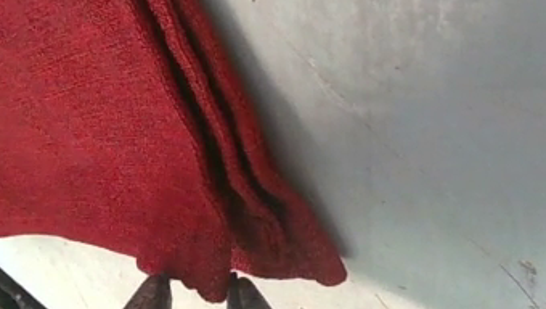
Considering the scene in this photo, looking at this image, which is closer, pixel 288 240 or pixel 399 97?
pixel 399 97

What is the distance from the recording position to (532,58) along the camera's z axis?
3.36 inches

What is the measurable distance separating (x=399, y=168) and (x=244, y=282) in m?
0.041

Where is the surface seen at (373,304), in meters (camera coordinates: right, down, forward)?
(0.020, 0.030, 0.141)

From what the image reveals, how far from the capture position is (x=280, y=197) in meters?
0.133

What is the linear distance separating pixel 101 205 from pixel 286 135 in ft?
0.272

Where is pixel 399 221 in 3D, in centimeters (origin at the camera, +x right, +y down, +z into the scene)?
(2.1, 1.1, 11.9)

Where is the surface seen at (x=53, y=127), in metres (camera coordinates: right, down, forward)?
(-0.059, -0.007, 0.183)

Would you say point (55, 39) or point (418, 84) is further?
point (55, 39)

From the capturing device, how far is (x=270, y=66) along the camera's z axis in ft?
0.388

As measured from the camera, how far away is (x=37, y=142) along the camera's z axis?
197mm

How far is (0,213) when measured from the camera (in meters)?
0.270

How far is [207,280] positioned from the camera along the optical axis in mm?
151

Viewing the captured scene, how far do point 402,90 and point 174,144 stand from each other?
0.178ft

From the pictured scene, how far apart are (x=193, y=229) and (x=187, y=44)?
49 millimetres

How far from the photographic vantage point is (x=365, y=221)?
126mm

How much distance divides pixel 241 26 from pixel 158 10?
1.5 cm

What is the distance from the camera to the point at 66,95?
0.164m

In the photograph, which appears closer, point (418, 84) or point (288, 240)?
point (418, 84)

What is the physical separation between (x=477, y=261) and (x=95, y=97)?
89 millimetres

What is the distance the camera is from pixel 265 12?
0.111 metres
